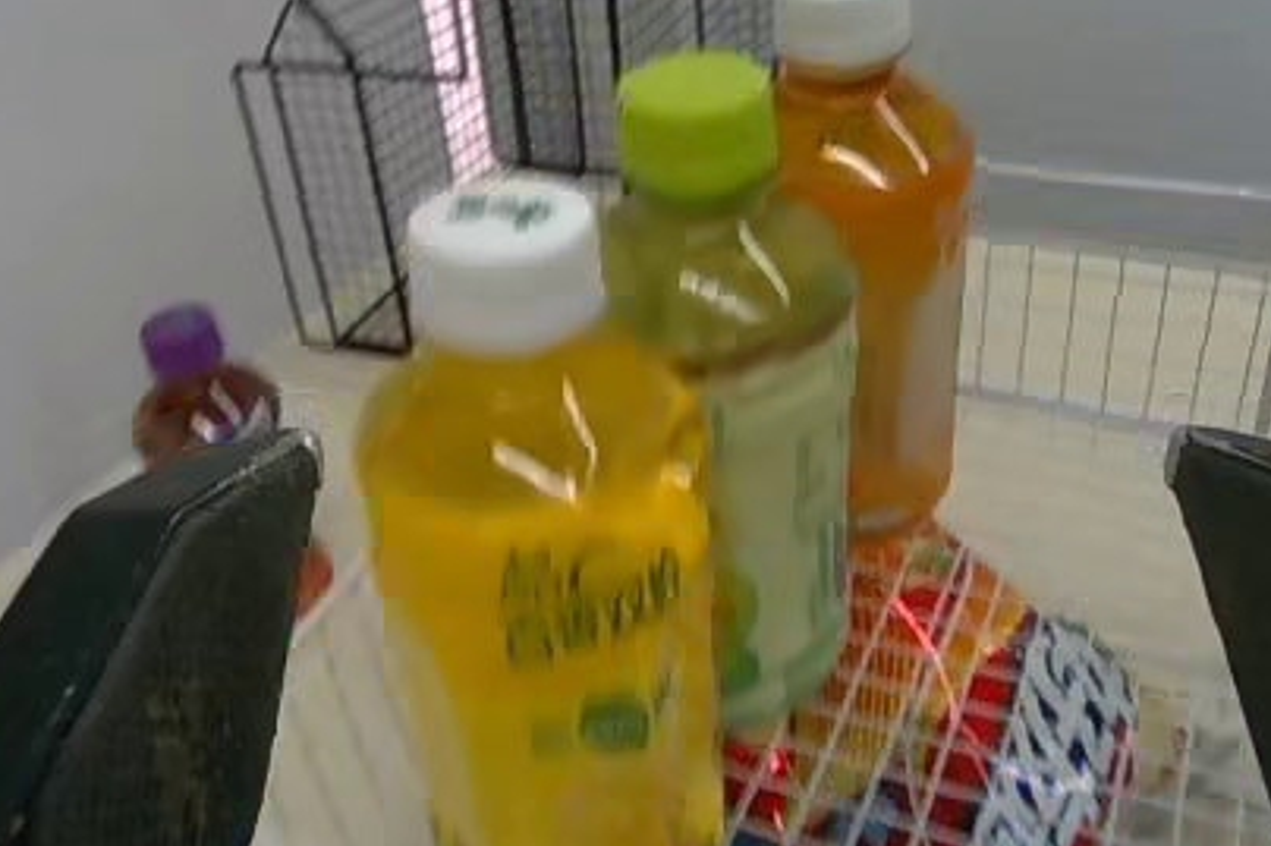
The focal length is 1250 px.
The white cap located at (504,250) width?
Answer: ~3.0 cm
For this image, determine the depth of the yellow juice bottle located at (533,448).
Answer: ~19.4 cm
Measure the white cap located at (504,250) to the green-capped bottle located at (731,275), straight line.
Answer: ~6.1 cm
